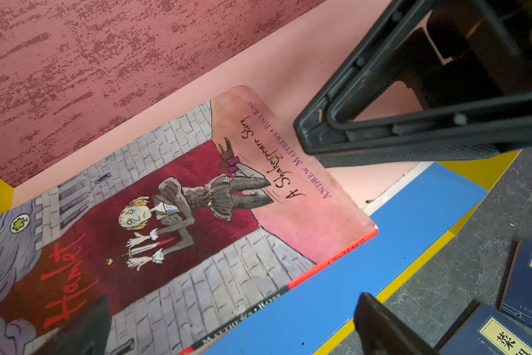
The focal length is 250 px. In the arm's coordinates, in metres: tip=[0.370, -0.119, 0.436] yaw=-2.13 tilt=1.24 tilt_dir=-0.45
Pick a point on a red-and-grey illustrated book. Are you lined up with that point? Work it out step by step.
Red-and-grey illustrated book: pixel (207, 216)
Going straight down, the gripper lands at: (243, 324)
Offset right in the picture ≈ -0.019 m
Offset up in the picture ≈ 0.053 m
Picture right, in the arm's axes = (cos(yaw), sin(yaw)) = (cos(-2.13), sin(-2.13)) = (-0.531, -0.848)
Picture up, in the arm's axes = (-sin(yaw), cos(yaw)) = (0.848, -0.531)
Move = offset right · picture right + offset up · picture up = -0.019 · (-0.531, -0.848) + 0.053 · (0.848, -0.531) = (0.055, -0.012) m
New position = tip + move = (0.370, -0.119) + (0.055, -0.012) = (0.425, -0.131) m
Length of the move = √(0.055² + (-0.012)²) = 0.056 m
Lined up (within 0.02 m)? 0.056 ≥ 0.02, so no
